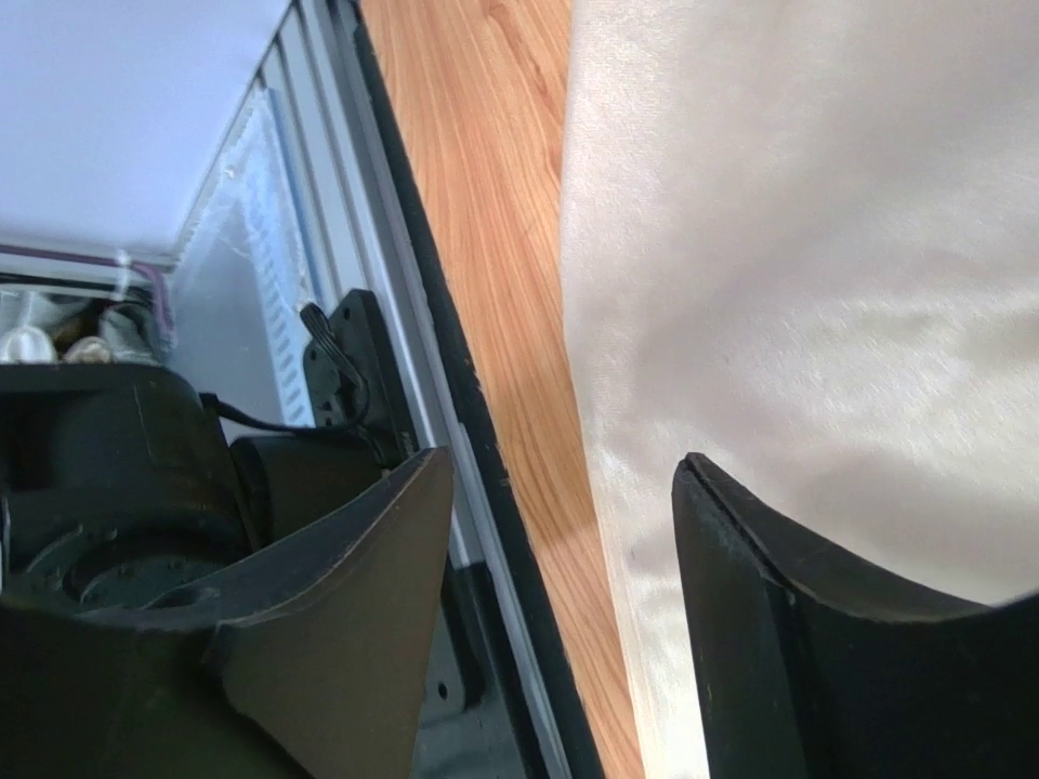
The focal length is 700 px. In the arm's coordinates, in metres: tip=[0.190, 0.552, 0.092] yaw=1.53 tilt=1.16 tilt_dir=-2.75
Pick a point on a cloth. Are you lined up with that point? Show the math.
Cloth: pixel (913, 198)
Where the gripper would land if lowered vertically: (733, 465)
Gap right in the image ≈ 0.053 m
Gap up in the image ≈ 0.063 m
Image right, in the arm's axes = (cos(yaw), sin(yaw)) = (cos(1.53), sin(1.53)) = (0.041, 0.999)
Image up, in the arm's axes = (-sin(yaw), cos(yaw)) = (-0.999, 0.041)
Move = gap right × image right + gap up × image up = 0.053 × (0.041, 0.999) + 0.063 × (-0.999, 0.041) = (-0.061, 0.056) m
New position = tip + move = (0.190, 0.552) + (-0.061, 0.056) = (0.129, 0.608) m
Distance to move = √((-0.061)² + 0.056²) = 0.083 m
Lined up (within 0.02 m)? 0.083 ≥ 0.02, so no
